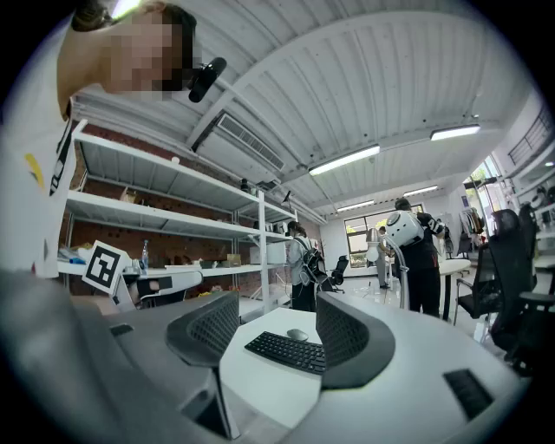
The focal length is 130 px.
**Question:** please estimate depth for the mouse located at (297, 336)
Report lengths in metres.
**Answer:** 0.437 m.

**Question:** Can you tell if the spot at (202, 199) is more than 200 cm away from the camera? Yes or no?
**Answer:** No.

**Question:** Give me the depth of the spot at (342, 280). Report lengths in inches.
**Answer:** 116.3 in.

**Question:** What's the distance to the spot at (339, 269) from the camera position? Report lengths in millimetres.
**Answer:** 3153 mm.

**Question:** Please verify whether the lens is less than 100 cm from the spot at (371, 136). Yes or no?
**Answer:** No.

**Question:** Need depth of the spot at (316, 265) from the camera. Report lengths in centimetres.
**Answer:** 147.8 cm.

